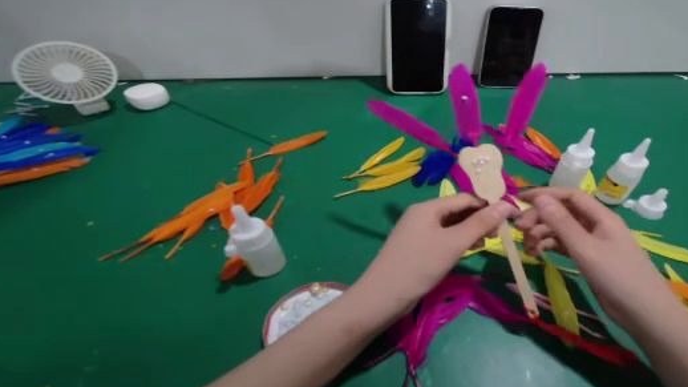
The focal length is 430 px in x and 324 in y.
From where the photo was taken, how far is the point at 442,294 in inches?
13.38

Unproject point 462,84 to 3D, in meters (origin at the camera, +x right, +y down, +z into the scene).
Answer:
(0.081, -0.098, 0.276)

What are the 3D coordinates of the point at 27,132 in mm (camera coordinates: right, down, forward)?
(-339, -94, 529)

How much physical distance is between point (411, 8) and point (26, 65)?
43.9cm

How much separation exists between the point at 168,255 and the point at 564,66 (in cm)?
59.5

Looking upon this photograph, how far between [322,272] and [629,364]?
0.782 feet

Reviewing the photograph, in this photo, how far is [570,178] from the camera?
0.367 metres

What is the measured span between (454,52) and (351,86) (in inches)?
6.35

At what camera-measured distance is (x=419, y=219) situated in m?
0.277

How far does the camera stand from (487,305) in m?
0.331

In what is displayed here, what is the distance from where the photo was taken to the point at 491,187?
0.282 metres

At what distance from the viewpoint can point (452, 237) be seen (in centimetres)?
26.5

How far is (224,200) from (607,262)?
1.107 feet

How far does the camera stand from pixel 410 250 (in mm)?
261

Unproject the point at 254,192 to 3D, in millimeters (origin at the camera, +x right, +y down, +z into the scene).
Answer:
(-85, -4, 454)

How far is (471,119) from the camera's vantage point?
28.1 centimetres

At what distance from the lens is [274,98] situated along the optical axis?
0.592m

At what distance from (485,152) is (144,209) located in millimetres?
338
